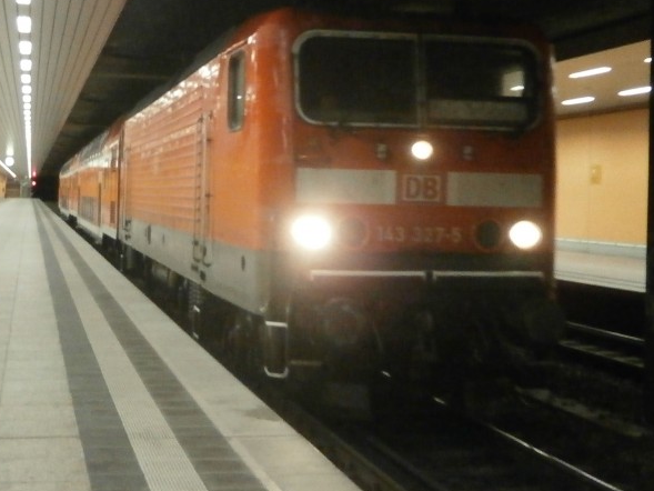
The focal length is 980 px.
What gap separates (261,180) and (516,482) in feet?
8.31

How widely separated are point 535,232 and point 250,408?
2343 millimetres

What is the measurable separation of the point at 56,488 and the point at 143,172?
886 centimetres

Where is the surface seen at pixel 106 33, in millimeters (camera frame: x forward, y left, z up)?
(15639, 3612, 3470)

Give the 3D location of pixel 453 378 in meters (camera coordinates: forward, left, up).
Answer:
(7.04, -0.87, -0.92)

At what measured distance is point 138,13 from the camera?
45.1 ft

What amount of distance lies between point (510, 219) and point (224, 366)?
11.2 feet

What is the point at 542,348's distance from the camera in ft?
22.8

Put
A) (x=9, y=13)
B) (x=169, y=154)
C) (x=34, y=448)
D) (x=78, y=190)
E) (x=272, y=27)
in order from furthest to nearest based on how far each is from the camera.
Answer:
(x=78, y=190)
(x=9, y=13)
(x=169, y=154)
(x=272, y=27)
(x=34, y=448)

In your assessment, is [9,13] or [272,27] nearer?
[272,27]

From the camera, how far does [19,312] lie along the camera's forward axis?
459 inches

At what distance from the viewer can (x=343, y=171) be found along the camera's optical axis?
21.8 ft

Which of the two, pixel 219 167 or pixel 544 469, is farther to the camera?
pixel 219 167

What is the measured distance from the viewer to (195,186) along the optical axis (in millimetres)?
9038

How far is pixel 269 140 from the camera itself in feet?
21.5

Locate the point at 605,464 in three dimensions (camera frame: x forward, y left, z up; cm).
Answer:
(723, -194, -154)

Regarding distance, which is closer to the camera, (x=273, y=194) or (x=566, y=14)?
(x=273, y=194)

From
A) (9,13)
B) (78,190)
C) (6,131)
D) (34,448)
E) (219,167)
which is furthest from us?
(6,131)

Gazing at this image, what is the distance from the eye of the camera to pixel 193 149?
9242mm

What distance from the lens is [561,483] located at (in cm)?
630

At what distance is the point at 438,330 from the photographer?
266 inches

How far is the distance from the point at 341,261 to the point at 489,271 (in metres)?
1.07

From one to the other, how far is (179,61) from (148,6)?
5.90m
